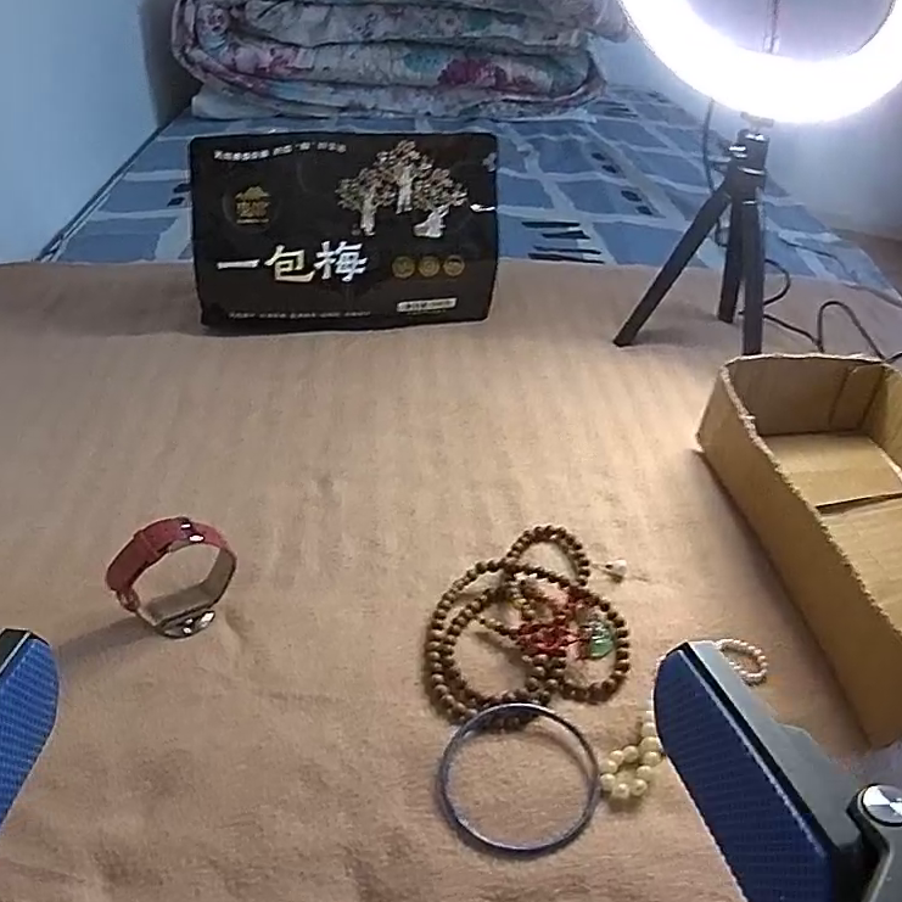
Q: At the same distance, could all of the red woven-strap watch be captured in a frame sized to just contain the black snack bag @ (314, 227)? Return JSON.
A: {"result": "yes"}
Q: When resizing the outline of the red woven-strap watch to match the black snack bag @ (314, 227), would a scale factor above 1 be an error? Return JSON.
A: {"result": "no"}
